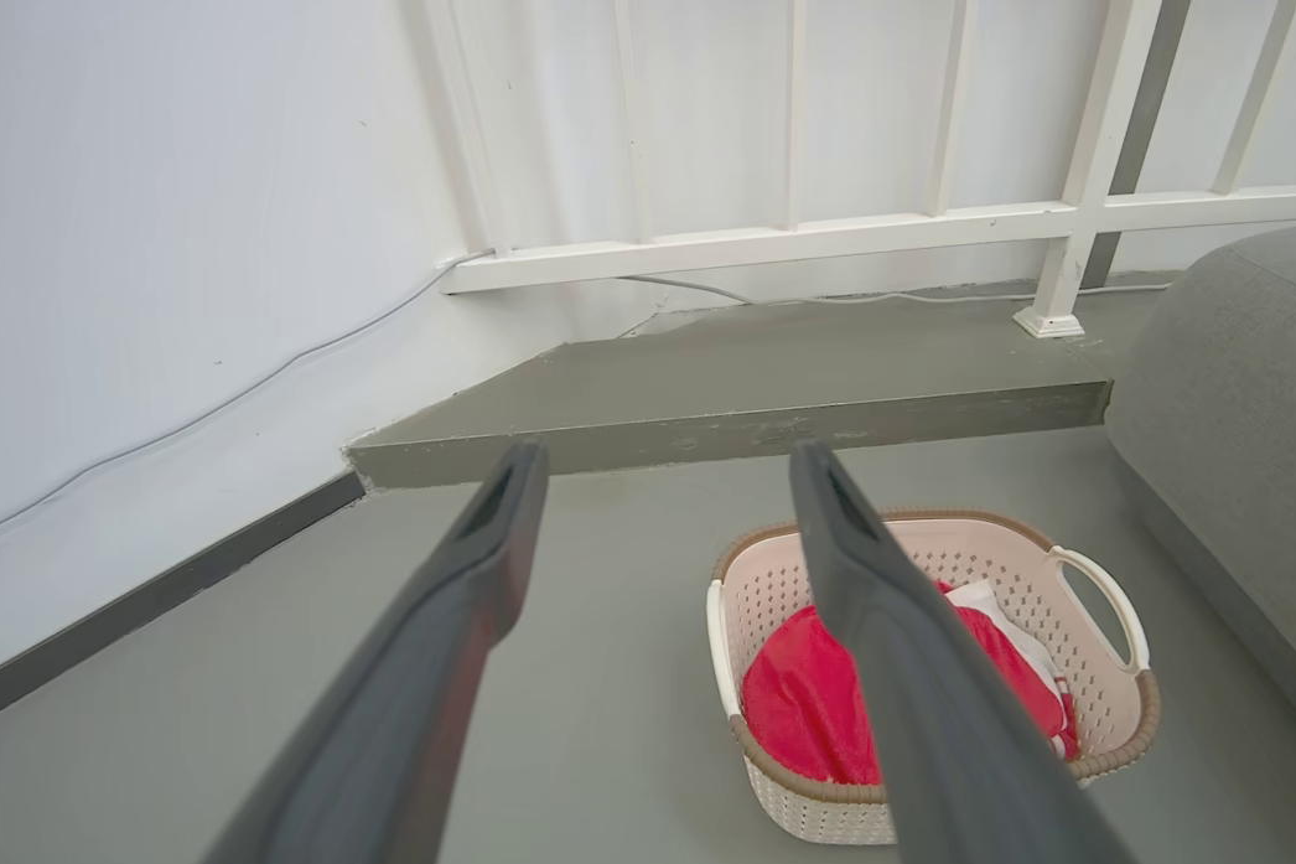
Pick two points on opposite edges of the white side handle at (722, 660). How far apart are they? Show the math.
Physical size ≈ 9.9 cm
Edge pixels: (711, 583), (730, 716)
Apparent size = √((730 − 711)² + (716 − 583)²) = 134 px
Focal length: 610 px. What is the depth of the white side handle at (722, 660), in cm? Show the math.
Depth = focal length × physical size ÷ apparent size = 610 × 9.9 ÷ 134 = 45.1 cm
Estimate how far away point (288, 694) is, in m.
0.599
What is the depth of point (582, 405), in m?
0.834
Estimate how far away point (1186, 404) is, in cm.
51.7
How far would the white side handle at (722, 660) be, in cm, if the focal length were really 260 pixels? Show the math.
Depth = focal length × physical size ÷ apparent size = 260 × 9.9 ÷ 134 = 19.2 cm
